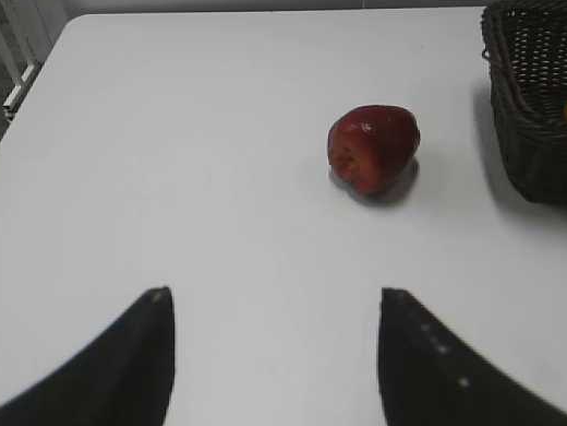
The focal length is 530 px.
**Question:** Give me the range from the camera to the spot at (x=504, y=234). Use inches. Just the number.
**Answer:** 16.4

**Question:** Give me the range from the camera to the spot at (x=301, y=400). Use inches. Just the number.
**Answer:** 13.6

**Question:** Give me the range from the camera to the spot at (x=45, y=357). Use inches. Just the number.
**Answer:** 14.6

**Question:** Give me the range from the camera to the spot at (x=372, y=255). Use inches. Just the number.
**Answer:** 16.1

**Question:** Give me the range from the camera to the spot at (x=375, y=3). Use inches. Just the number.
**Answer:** 25.8

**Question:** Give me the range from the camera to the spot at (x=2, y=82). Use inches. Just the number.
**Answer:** 67.0

